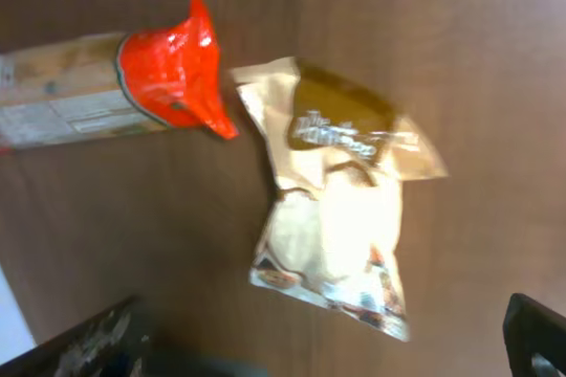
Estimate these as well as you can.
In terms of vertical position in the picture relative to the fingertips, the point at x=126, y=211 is further up.
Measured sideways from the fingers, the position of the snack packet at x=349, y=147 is 1.0 centimeters to the right.
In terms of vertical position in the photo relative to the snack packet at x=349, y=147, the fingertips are further down.
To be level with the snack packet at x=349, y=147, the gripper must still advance 13.0 centimeters.
